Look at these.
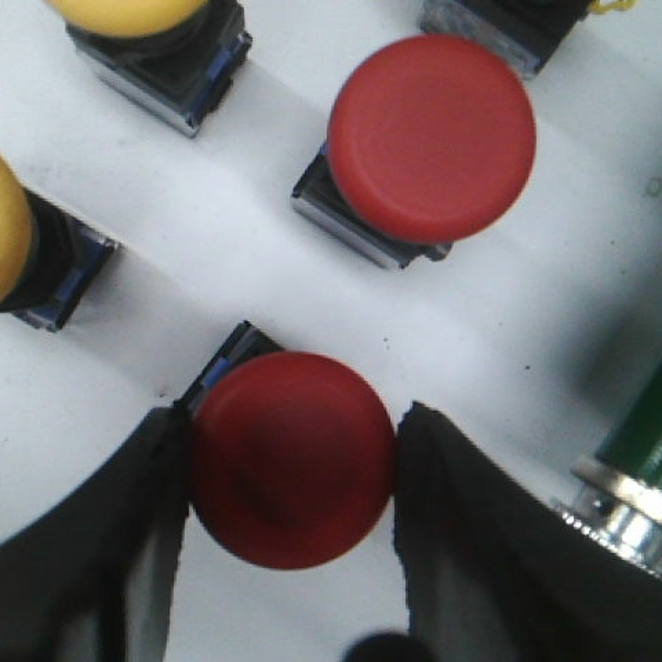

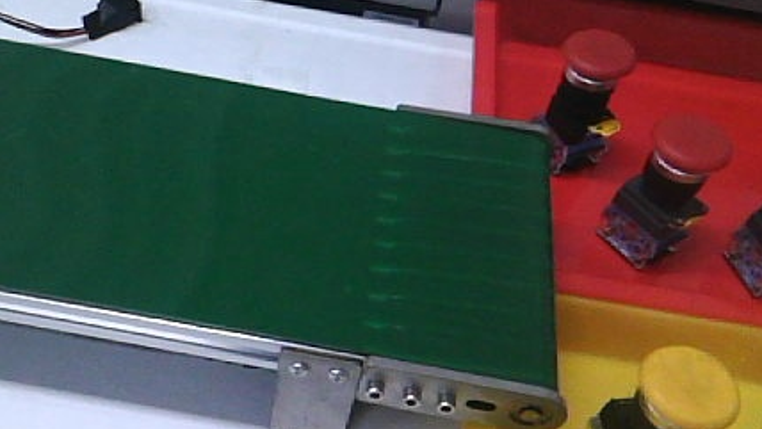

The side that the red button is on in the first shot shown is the right.
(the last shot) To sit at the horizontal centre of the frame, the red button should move left.
